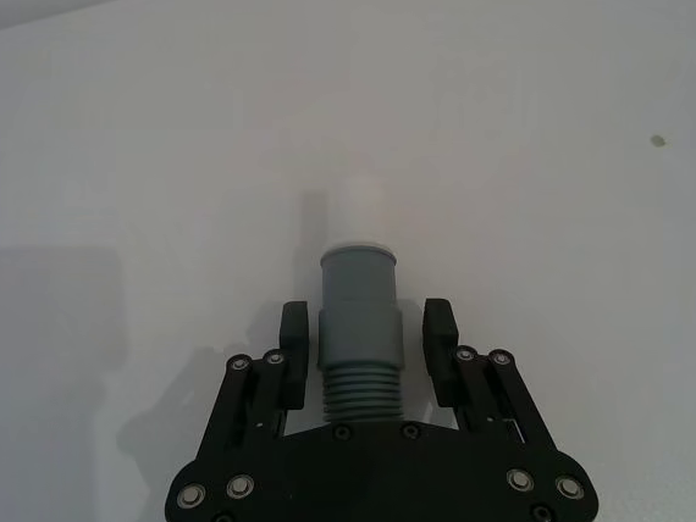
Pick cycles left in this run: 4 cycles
From where this photo was taken, how far away is the spot at <128, 201>, in cm? No need to be exact. Answer in JSON. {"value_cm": 20}
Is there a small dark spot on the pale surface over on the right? Yes, there's a small spot near the upper right.
Which sits in front relative to the camera, the spot at <495, 323> or the spot at <374, 515>? Answer in JSON. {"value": "spot at <374, 515>"}
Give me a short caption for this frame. Grey ribbed cylinder between black gripper fingers
How far is it from the spot at <254, 122> over to the point at <570, 157>, in cm? No need to be exact. Answer in JSON. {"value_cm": 13}
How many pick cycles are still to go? 4 cycles
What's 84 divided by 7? 12
which of the point at <570, 157> and the spot at <374, 423> does the camera see from farther away
Answer in JSON. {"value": "point at <570, 157>"}
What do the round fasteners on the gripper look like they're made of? They look like metal.
